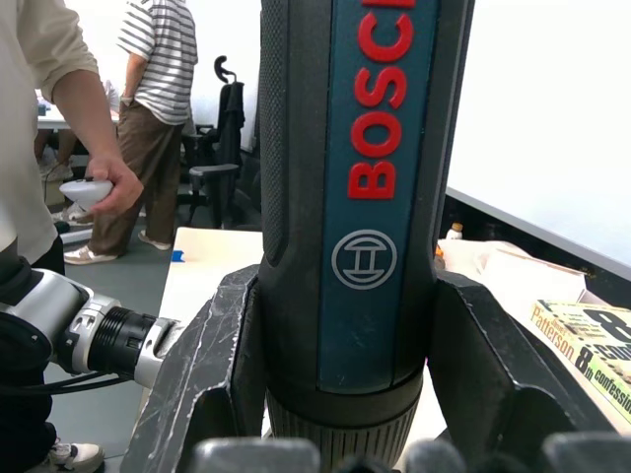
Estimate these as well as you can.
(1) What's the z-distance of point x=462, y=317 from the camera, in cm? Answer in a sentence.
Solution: The camera is 7 cm from point x=462, y=317.
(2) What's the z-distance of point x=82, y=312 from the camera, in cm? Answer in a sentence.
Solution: The camera is 33 cm from point x=82, y=312.
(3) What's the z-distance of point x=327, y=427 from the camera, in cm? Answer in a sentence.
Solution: The camera is 8 cm from point x=327, y=427.
